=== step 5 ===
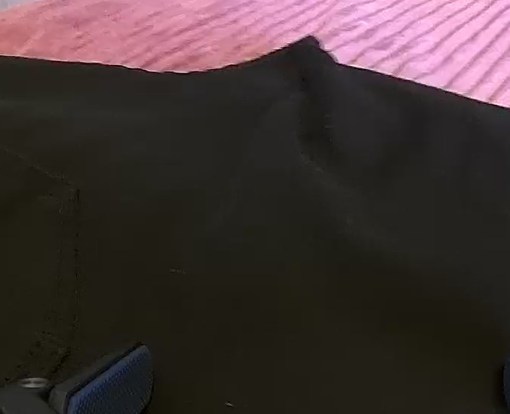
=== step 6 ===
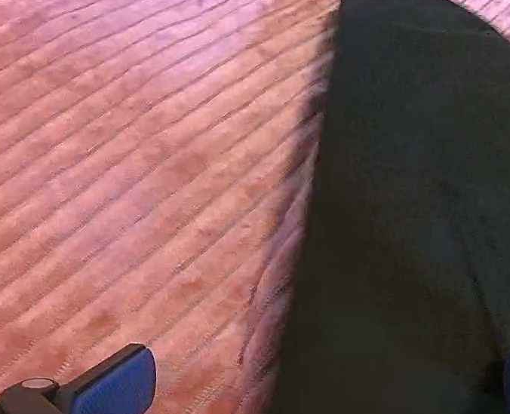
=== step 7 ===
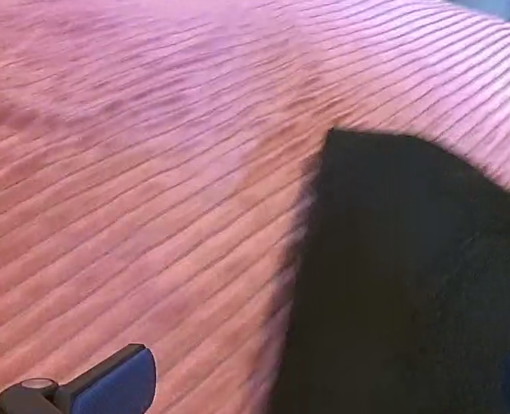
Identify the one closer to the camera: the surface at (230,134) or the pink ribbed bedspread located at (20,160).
the pink ribbed bedspread located at (20,160)

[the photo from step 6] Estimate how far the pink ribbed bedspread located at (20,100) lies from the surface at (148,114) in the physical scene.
53 mm

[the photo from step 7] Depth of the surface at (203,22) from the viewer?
442 mm

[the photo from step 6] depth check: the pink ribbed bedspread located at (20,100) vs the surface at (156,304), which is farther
the pink ribbed bedspread located at (20,100)

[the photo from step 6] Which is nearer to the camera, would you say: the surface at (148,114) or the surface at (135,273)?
the surface at (135,273)

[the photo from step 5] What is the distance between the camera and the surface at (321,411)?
132 mm

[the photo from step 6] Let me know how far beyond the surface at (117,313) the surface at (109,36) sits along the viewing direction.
76 mm

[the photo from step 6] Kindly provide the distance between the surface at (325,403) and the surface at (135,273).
72 mm

